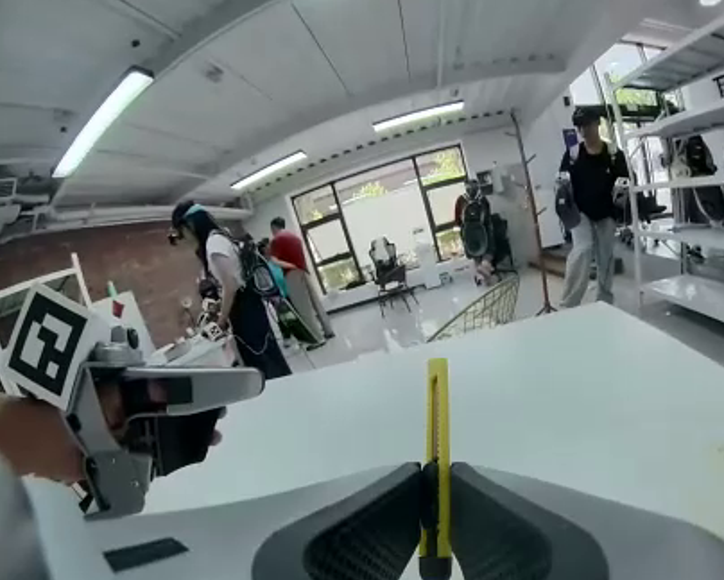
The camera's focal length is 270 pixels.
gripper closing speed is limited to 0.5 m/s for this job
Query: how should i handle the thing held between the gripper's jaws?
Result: grip it gently and keep the blade retracted
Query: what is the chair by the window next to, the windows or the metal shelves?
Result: the windows
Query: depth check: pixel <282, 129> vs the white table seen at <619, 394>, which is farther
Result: pixel <282, 129>
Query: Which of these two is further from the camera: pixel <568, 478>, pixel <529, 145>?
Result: Pixel <529, 145> is the farther one.
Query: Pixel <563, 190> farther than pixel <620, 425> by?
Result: 1.16m farther.
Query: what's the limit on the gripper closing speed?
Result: the gripper closing speed is limited to 0.5 m/s.
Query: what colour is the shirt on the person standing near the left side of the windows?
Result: red
